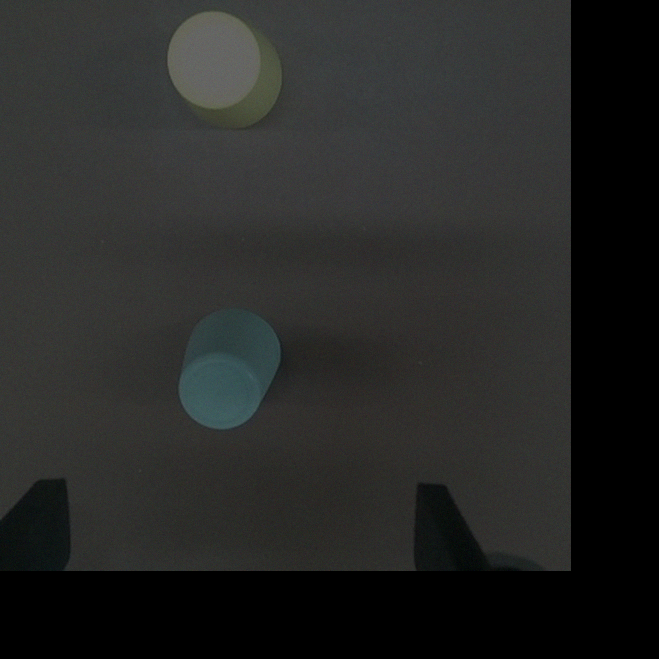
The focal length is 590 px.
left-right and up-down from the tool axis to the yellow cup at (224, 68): 2.5 cm to the left, 16.5 cm up.
